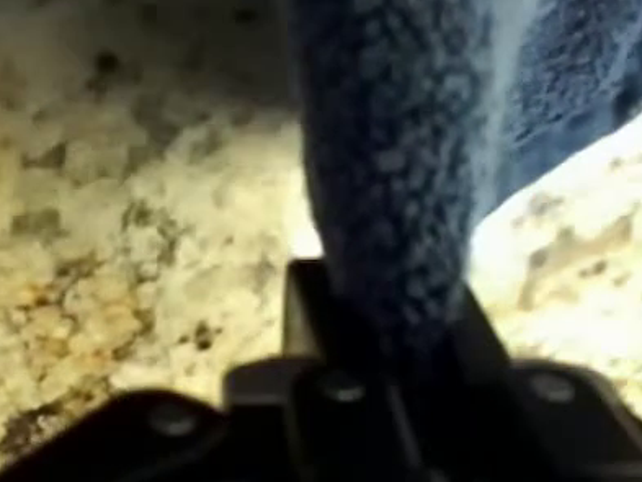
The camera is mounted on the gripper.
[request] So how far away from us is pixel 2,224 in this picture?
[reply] About 23.3 centimeters from the camera.
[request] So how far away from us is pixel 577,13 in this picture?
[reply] About 21.4 centimeters from the camera.
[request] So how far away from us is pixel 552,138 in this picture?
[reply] About 22.9 centimeters from the camera.
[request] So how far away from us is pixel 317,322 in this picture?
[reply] About 14.7 centimeters from the camera.
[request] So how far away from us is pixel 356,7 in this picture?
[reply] About 14.3 centimeters from the camera.
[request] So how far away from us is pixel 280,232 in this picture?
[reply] About 25.6 centimeters from the camera.
